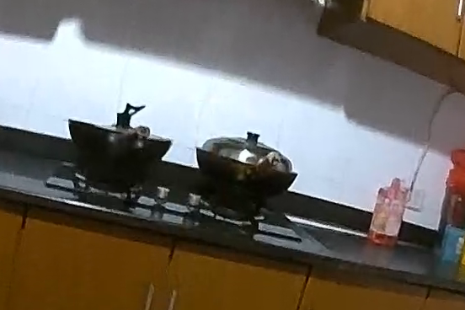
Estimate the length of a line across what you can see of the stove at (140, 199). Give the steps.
Actual size ≈ 78.7 cm
Edge pixels: (48, 179), (309, 237)
Size in pixels = sqrt((309 - 48)^2 + (237 - 179)^2) = 267 px
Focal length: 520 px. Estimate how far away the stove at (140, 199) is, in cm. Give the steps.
Distance = focal length * actual size / size in pixels = 520 * 78.7 / 267 = 153.3 cm
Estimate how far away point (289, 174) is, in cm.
152.7
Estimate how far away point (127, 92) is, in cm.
173.7
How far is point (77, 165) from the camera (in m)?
1.569
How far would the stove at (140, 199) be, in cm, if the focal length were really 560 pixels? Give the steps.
Distance = focal length * actual size / size in pixels = 560 * 78.7 / 267 = 165.1 cm
